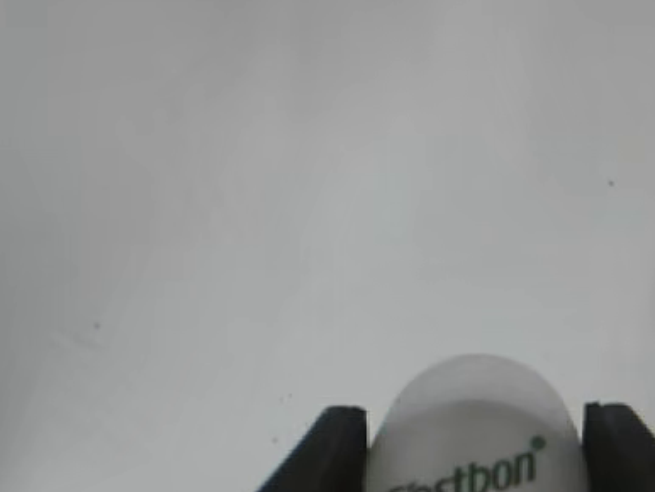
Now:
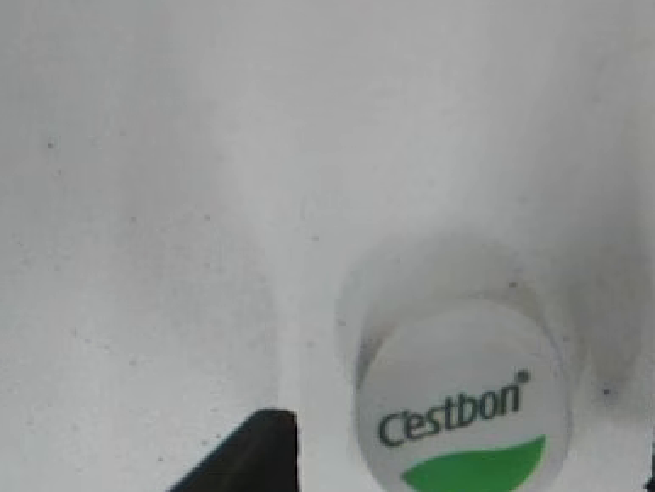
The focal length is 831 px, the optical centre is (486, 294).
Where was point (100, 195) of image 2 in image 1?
[197, 268]
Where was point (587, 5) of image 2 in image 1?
[532, 139]
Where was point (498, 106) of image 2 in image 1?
[474, 204]
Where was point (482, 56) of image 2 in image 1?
[463, 172]
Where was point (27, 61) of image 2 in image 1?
[153, 177]
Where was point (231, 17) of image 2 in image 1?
[294, 148]
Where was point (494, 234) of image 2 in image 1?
[472, 292]
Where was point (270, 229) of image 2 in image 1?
[315, 290]
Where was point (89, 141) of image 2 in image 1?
[192, 231]
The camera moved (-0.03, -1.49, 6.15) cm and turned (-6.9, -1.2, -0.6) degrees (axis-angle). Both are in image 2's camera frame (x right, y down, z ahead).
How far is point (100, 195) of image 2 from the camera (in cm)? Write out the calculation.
In image 1: (197, 268)
Lens distortion: small
With the camera's turn undone = (197, 268) rotated by (6.9, 1.2, 0.6) degrees = (214, 165)
Shift in x = 214 − 100 = 114 px
Pixels from centre = 214 − 486 = -272 px
Depth = (focal length × move right − pixels from centre × move ahead) ÷ shift = (831 × (-0.03) − (-272) × 6.15) ÷ 114 = (-24.93 − (-1672.8)) ÷ 114 = 1647.87 ÷ 114 = 14.5 cm
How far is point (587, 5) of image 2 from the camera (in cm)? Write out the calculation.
In image 1: (532, 139)
Lens distortion: small
With the camera's turn undone = (532, 139) rotated by (6.9, 1.2, 0.6) degrees = (553, 33)
Shift in x = 553 − 587 = -34 px
Pixels from centre = 553 − 486 = 67 px
Depth = (focal length × move right − pixels from centre × move ahead) ÷ shift = (831 × (-0.03) − 67 × 6.15) ÷ (-34) = (-24.93 − 412.05) ÷ (-34) = -436.98 ÷ (-34) = 12.9 cm
